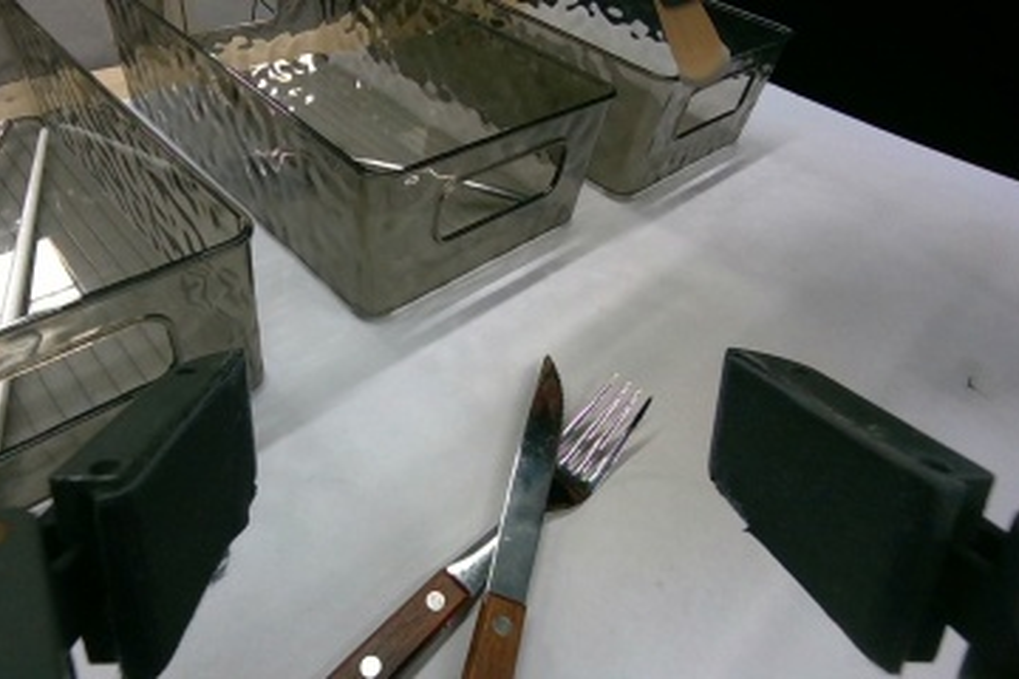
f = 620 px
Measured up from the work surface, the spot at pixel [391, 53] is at 3 cm.
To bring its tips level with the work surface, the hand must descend 11 cm.
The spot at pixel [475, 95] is 4 cm above the work surface.
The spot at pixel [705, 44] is 13 cm above the work surface.
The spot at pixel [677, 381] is 0 cm above the work surface.
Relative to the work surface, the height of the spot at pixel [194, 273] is 7 cm.
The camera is 20 cm above the work surface.
